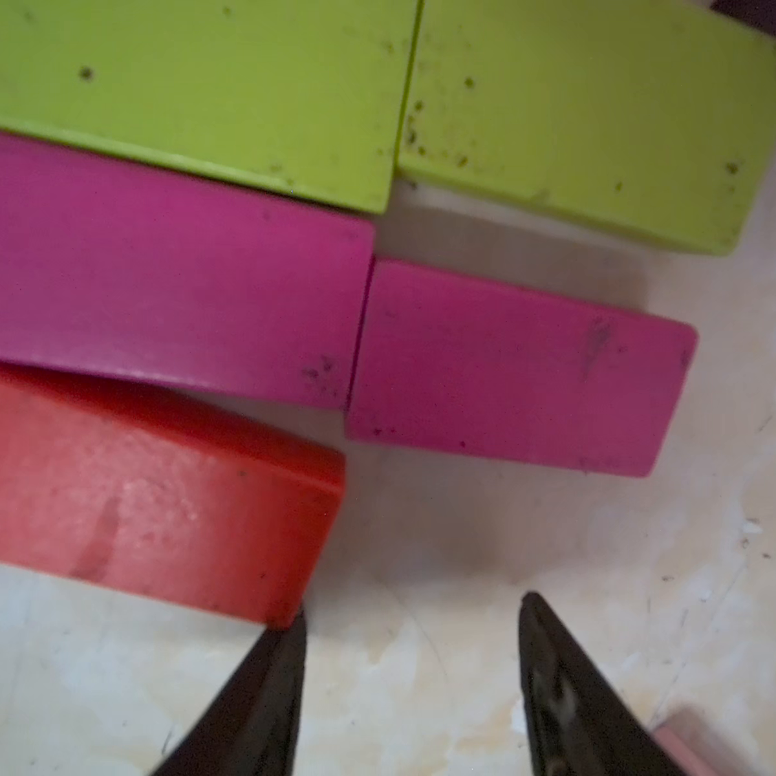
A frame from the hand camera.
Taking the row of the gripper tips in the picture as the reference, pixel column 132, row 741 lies below it.
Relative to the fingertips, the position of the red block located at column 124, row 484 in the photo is higher.
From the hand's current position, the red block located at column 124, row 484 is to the left.
